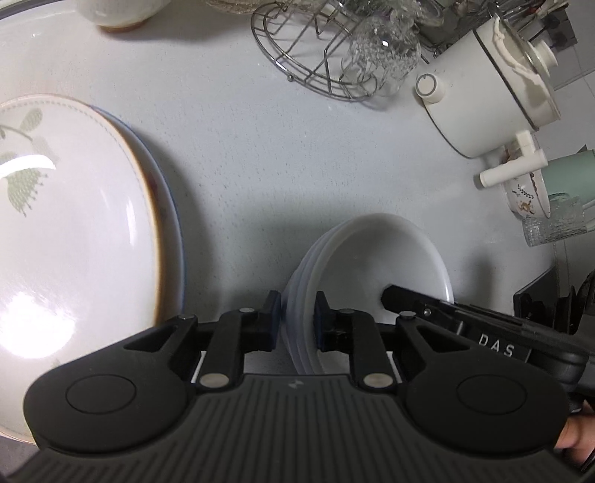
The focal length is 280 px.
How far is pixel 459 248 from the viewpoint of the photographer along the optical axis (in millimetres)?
297

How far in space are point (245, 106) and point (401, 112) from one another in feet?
0.66

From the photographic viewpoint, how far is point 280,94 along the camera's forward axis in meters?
0.22

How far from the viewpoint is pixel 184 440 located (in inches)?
1.54

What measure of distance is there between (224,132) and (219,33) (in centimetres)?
12.1

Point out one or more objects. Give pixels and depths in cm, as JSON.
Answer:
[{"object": "stacked white bowls", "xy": [376, 260], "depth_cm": 19.3}]

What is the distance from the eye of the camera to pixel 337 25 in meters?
0.29

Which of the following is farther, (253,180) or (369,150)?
(369,150)

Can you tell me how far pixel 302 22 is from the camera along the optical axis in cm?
26.3

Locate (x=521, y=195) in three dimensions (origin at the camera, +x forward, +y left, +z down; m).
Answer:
(0.372, -0.393, -0.068)

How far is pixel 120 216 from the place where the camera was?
0.393ft

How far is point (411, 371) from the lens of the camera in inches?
2.93

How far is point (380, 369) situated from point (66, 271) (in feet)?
0.54

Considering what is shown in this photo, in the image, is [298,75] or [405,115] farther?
[405,115]

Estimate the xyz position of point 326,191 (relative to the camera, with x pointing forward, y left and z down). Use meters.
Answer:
(0.222, -0.023, -0.035)

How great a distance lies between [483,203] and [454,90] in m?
0.18

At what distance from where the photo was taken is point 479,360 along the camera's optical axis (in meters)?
0.06

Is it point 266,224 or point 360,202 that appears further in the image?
point 360,202
